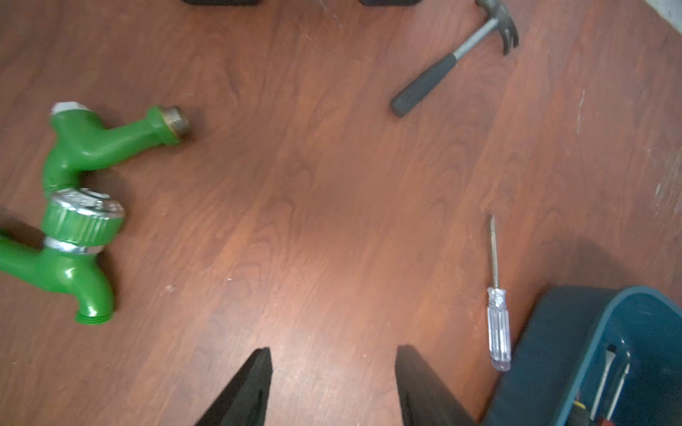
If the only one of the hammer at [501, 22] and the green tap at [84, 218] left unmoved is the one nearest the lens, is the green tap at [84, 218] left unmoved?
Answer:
yes
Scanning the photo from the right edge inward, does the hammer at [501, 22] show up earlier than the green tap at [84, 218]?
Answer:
yes
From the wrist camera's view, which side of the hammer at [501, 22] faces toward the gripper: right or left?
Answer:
left
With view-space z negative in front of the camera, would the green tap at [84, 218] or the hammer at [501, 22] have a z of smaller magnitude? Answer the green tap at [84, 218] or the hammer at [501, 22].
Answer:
the green tap
